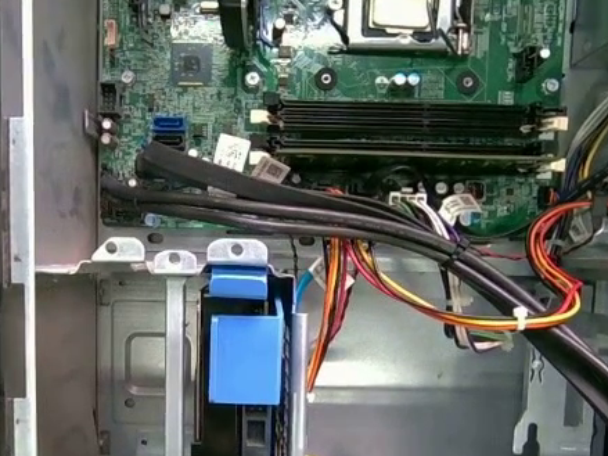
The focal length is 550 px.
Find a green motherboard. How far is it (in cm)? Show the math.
Pixel: (169, 63)
Edge pixels: (101, 72), (561, 72)
Span in the image = 561 - 101 = 460 px
True span ≈ 24.2 cm
Depth = focal length * true span / span in the image = 550 * 24.2 / 460 = 28.9 cm
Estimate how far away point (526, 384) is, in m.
0.25
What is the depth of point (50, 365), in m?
0.23
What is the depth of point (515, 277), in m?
0.30
